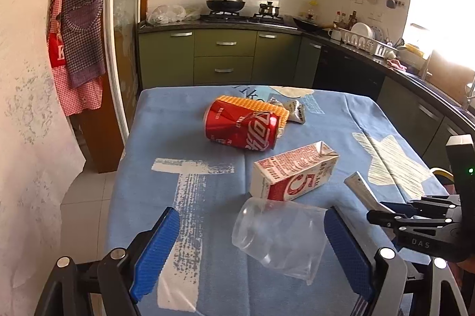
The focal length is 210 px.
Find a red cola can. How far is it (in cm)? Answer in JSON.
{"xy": [229, 124], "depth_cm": 29.8}
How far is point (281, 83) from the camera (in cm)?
173.8
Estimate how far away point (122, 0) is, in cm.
74.7
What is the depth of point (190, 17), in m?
1.432
